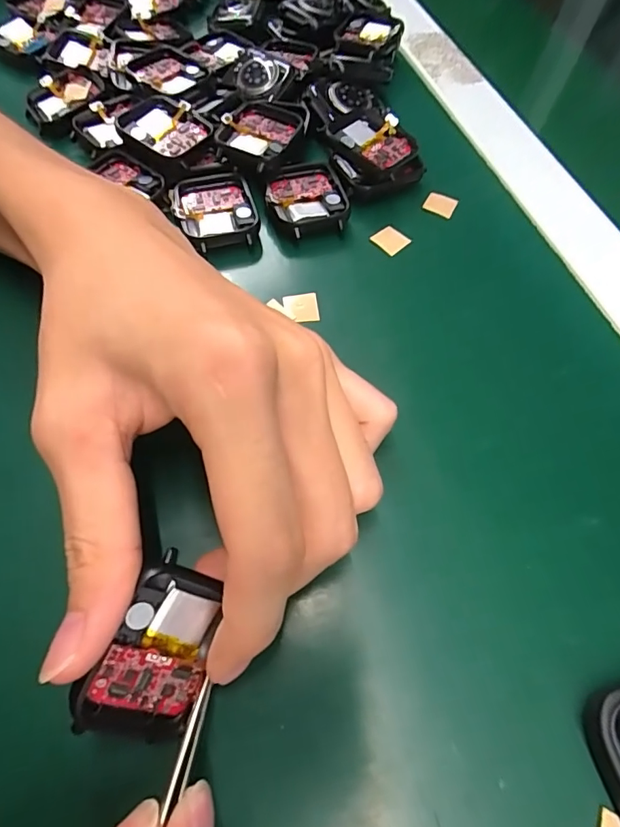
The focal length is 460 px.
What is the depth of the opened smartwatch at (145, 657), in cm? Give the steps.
Edges: (182, 565), (77, 734)
Physical span ≈ 5.7 cm
Span in pixels = √((182 − 77)² + (734 − 565)²) = 199 px
Distance from the camera = focal length × physical span / span in pixels = 460 × 5.7 / 199 = 13.2 cm
